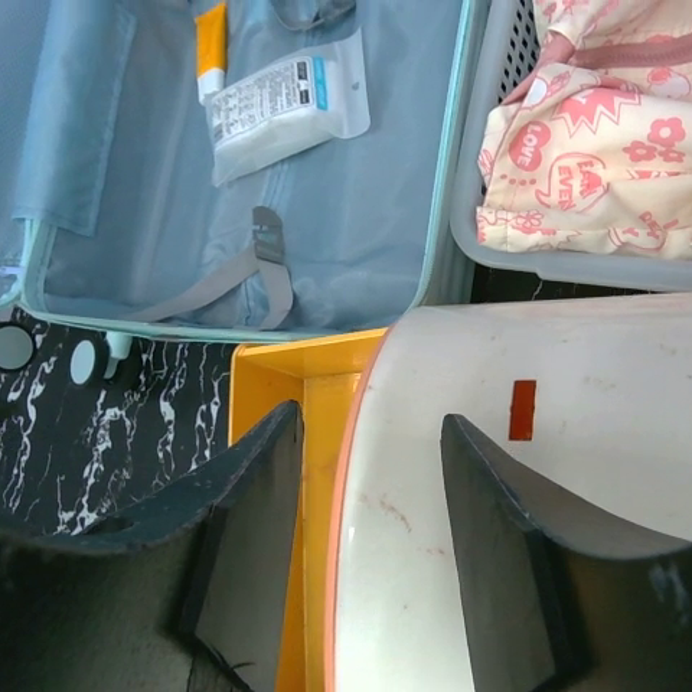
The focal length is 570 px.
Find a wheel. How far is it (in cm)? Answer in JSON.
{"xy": [6, 349], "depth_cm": 58.1}
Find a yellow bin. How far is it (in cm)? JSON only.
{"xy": [316, 371], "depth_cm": 35.2}
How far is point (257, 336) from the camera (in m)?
0.384
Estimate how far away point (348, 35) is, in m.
0.533
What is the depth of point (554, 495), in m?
0.089
